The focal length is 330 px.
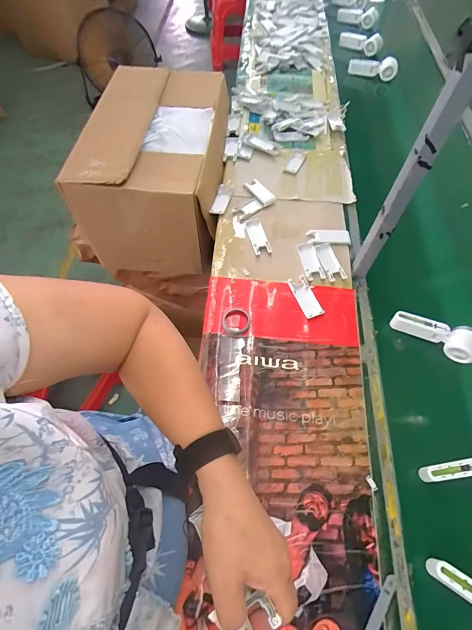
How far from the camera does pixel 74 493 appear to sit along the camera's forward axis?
204 millimetres

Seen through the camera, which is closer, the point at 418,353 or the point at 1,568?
the point at 1,568

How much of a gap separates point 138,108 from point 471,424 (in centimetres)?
104.9

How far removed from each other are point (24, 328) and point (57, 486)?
0.330 feet

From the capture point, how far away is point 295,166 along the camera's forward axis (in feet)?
3.077

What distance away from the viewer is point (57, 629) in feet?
0.594

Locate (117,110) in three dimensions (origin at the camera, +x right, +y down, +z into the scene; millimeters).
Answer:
(-299, -515, 828)

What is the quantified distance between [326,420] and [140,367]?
0.409 meters

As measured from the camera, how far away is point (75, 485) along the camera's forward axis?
0.674 feet

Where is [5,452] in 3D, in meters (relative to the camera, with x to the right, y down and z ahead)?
(-0.126, 0.075, 0.180)

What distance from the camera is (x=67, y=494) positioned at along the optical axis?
20.2 cm

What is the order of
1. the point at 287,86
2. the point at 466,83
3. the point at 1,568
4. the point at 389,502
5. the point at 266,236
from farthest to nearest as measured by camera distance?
the point at 287,86 → the point at 266,236 → the point at 389,502 → the point at 466,83 → the point at 1,568

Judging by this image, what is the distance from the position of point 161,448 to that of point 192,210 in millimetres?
566

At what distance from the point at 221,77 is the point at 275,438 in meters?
1.043

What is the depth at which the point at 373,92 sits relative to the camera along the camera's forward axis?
1237 mm

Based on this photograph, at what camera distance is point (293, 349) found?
2.185ft

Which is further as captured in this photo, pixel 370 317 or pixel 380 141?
pixel 380 141

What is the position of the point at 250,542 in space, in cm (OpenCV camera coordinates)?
(1.1, 17.3, 24.9)

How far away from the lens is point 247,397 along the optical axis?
61.7cm

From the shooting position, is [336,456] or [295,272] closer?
[336,456]

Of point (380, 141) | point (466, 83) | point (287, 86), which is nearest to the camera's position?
point (466, 83)

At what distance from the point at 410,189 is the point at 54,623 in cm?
66.2

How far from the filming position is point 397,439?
73.0cm
